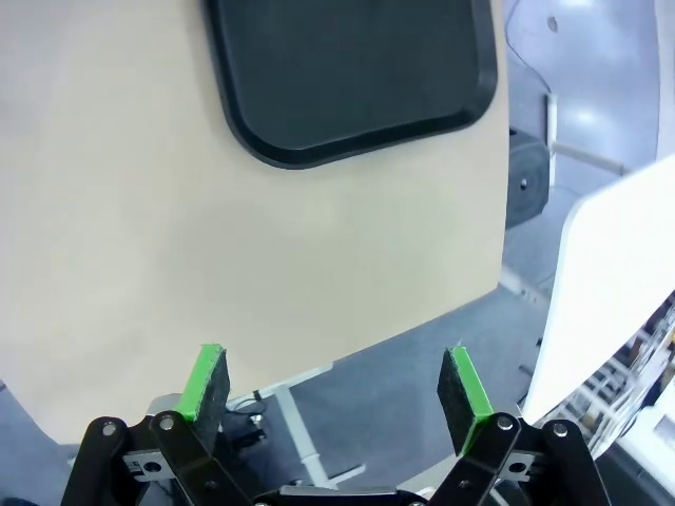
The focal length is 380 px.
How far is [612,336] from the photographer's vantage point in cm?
86.9

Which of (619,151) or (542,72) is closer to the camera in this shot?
(542,72)

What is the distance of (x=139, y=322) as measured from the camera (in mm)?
315

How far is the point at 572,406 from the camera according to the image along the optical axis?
3.124 meters

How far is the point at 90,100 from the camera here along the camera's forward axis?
222 millimetres

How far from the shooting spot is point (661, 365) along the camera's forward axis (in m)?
2.741

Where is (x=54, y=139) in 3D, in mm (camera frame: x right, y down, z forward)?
(-217, -94, 221)

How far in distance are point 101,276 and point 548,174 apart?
1.252m

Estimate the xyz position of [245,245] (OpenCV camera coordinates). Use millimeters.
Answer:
(-83, -15, 327)

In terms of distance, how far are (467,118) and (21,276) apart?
0.444m

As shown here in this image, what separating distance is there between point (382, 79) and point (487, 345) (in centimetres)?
210.9

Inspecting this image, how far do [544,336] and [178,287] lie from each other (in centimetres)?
67.2

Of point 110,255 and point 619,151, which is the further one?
point 619,151

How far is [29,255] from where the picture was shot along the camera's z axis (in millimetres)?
246

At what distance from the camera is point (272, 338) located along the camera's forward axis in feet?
1.261

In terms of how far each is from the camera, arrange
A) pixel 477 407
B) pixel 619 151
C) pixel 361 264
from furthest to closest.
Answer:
pixel 619 151 → pixel 361 264 → pixel 477 407

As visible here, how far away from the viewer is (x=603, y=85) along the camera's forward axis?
1.611 meters

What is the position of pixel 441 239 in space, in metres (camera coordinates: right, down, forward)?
(0.114, -0.025, 0.415)

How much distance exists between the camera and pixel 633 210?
639 millimetres

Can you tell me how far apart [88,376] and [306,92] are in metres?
0.339

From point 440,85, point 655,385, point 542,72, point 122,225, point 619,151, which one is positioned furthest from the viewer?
point 655,385

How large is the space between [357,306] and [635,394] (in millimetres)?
3579
